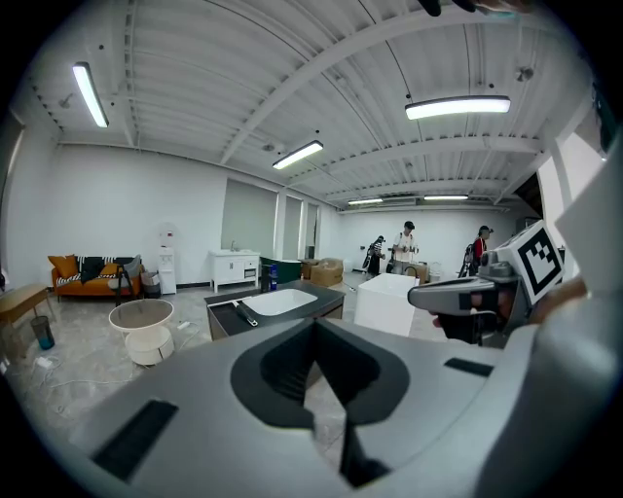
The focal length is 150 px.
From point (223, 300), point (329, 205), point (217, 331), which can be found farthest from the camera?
point (329, 205)

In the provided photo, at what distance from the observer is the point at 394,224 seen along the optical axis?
15.577ft

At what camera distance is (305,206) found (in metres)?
5.018

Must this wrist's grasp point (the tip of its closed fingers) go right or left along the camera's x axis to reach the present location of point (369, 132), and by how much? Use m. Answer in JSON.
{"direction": "right", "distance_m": 0.881}

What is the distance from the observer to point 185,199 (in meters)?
2.341

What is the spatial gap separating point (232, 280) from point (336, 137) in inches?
130.17

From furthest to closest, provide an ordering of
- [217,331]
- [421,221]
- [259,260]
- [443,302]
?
[421,221]
[259,260]
[217,331]
[443,302]

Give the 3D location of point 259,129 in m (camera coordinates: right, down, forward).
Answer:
(-0.838, -1.905, 1.896)

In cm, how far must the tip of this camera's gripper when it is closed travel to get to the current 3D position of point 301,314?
64.0

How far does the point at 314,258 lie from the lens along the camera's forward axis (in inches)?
221.03

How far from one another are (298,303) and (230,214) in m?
3.091

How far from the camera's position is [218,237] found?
2.952m

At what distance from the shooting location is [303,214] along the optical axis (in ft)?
16.374

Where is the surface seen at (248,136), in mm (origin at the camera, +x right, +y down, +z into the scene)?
(-1095, -1950, 2069)

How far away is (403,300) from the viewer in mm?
1451

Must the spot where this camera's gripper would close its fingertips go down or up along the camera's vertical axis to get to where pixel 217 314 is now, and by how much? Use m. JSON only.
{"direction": "down", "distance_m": 0.246}

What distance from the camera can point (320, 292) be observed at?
106.2 cm

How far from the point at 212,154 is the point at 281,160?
1596mm

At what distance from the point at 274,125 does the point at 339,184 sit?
2.617 meters

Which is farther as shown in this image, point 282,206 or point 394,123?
point 282,206

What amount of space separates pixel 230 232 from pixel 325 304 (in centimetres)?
322.1

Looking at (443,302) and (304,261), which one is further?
(304,261)

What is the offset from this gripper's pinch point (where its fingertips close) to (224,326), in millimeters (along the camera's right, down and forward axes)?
(-358, 258, 387)

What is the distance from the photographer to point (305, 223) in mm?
5077

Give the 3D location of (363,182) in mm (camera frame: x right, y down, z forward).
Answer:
(1431, -1846, 3750)

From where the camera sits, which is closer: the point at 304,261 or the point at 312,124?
the point at 312,124

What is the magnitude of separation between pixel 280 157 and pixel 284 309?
302.2 centimetres
